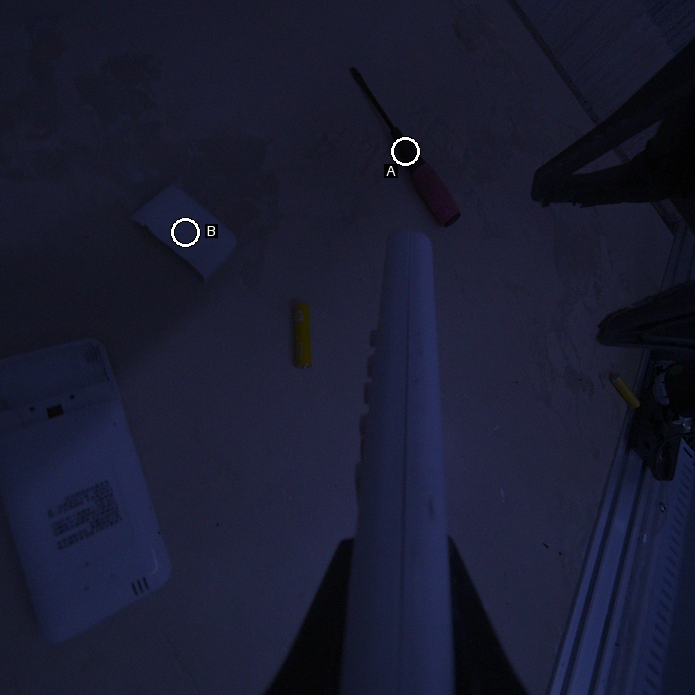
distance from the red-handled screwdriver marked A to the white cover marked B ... 20.6 centimeters.
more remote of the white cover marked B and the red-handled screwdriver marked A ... The red-handled screwdriver.
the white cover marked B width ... 3.4 centimeters.
